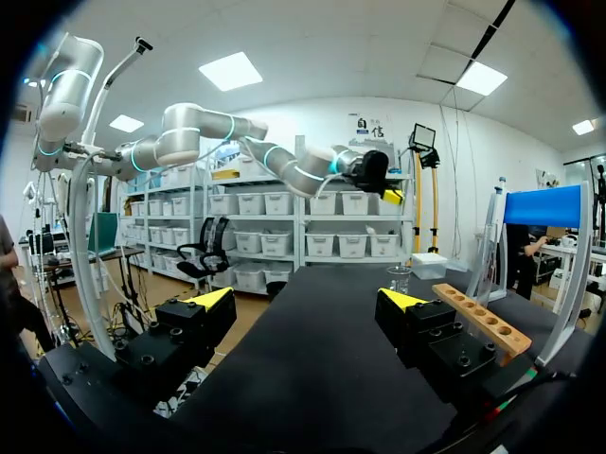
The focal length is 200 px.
Not the pixel distance, the real one: how far is the spot at [276, 130] from the spot at [194, 185]? Give it in metres. 1.34 meters.
Not the pixel distance, the real one: how far is the spot at [142, 240] from the spot at [215, 250]? Give it in metres. 2.12 meters.
Not the pixel distance, the real one: how far is the spot at [428, 150] from the spot at [173, 216]? Give it in metres. 3.23 meters.
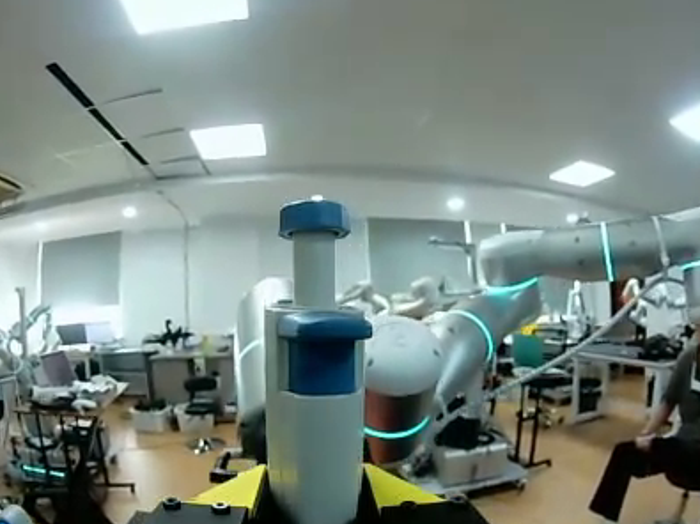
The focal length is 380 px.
Not the pixel distance, the real one: how far is the spot at [158, 188] from the spot at [528, 519]? Give it in metres. 4.22 meters.
Not the pixel distance, the real one: how far is the spot at [146, 301] from the spot at [73, 124]? Give it in metres. 3.31 meters.
Not the pixel distance, the real one: how far is the spot at [463, 138] from the spot at [362, 156]? Give it in metres. 1.01 meters.
